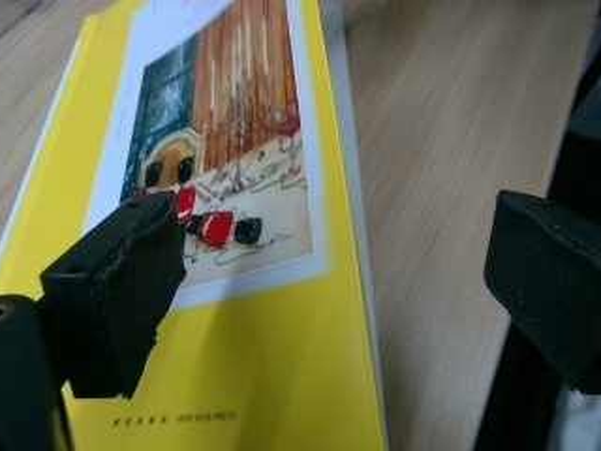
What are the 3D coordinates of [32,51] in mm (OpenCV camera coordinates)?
(-158, -103, 243)

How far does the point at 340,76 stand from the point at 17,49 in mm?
194

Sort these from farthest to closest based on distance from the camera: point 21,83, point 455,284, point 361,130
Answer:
point 21,83 > point 361,130 > point 455,284

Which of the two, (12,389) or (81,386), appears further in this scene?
(81,386)

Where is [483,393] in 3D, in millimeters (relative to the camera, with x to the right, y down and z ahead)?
(62, 57, 135)

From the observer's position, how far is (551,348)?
0.08 meters

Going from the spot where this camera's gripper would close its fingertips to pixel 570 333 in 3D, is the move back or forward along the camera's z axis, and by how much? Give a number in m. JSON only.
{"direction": "back", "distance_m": 0.032}

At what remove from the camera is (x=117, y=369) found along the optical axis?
72 mm

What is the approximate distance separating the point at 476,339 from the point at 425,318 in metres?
0.02

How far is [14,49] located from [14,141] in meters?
0.08

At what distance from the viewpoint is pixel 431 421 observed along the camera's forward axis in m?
0.13

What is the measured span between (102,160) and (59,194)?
0.080 feet

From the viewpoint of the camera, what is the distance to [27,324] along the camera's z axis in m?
0.06

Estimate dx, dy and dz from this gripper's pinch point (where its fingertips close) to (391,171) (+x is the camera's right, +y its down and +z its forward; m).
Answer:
(0.034, -0.019, 0.073)

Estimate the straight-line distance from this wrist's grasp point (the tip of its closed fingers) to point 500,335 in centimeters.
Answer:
8.6

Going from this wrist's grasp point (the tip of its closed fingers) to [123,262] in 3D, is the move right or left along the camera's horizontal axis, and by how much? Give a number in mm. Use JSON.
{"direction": "left", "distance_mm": 39}

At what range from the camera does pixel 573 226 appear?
0.08 meters

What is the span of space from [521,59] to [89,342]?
230 millimetres

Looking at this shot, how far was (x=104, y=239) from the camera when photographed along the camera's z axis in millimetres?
78

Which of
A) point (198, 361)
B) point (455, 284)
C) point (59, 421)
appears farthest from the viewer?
point (455, 284)

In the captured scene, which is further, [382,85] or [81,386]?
[382,85]

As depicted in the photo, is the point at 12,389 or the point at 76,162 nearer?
the point at 12,389

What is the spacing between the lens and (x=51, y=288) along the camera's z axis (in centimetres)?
6.7

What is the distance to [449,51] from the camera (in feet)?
0.71

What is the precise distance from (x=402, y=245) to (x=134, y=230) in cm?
11.0

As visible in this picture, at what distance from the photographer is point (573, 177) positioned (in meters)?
0.27

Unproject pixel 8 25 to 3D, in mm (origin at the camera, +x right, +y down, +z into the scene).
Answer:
(-182, -125, 256)
